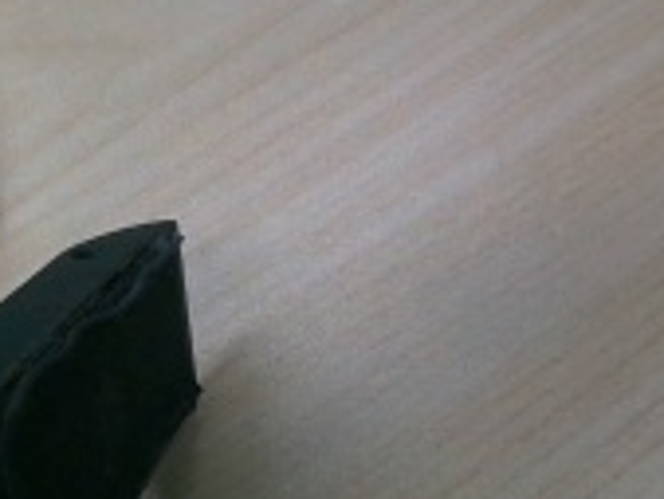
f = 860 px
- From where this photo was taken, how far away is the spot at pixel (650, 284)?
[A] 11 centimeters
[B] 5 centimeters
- A
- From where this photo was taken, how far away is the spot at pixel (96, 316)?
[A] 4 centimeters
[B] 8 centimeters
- B
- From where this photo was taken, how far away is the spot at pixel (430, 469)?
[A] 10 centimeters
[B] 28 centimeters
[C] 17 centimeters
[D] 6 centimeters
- A
